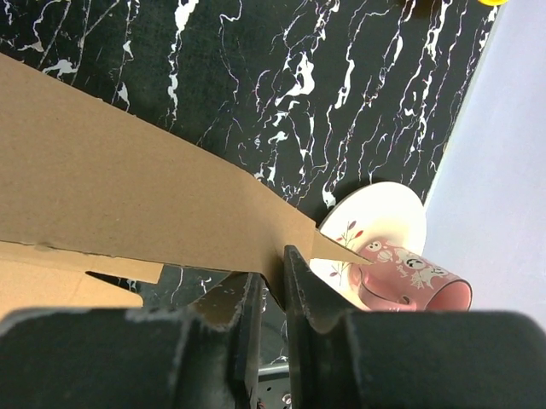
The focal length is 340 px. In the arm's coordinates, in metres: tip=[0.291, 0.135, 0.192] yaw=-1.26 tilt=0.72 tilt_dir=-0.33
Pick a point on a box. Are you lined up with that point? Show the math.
Box: at (105, 193)
Where the gripper would land if lowered straight down: (272, 251)
Gap right in the picture ≈ -0.062 m
Gap up in the picture ≈ 0.037 m
Picture right, in the arm's axes = (cos(yaw), sin(yaw)) = (cos(-1.26), sin(-1.26)) = (0.306, -0.952)
Picture up, in the arm's axes = (-sin(yaw), cos(yaw)) = (0.952, 0.306)
Move = gap right × picture right + gap up × picture up = -0.062 × (0.306, -0.952) + 0.037 × (0.952, 0.306) = (0.016, 0.070) m
Target = tip + move = (0.291, 0.135) + (0.016, 0.070) = (0.307, 0.205) m
Distance to move = √(0.016² + 0.070²) = 0.072 m
Lined up (within 0.02 m)? 0.072 ≥ 0.02, so no
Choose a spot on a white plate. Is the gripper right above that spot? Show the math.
White plate: at (386, 209)
Where the gripper would land if lowered straight down: (272, 251)
Gap right in the picture ≈ 0.256 m
Gap up in the picture ≈ -0.073 m, after correcting for the viewing angle (in raw pixels, the point is above the landing spot)
Picture right, in the arm's axes = (cos(yaw), sin(yaw)) = (cos(-1.26), sin(-1.26)) = (0.306, -0.952)
Picture up, in the arm's axes = (-sin(yaw), cos(yaw)) = (0.952, 0.306)
Move = gap right × picture right + gap up × picture up = 0.256 × (0.306, -0.952) + (-0.073) × (0.952, 0.306) = (0.009, -0.266) m
Target = tip + move = (0.291, 0.135) + (0.009, -0.266) = (0.300, -0.131) m
Distance to move = √(0.009² + (-0.266)²) = 0.266 m
Lined up (within 0.02 m)? 0.266 ≥ 0.02, so no
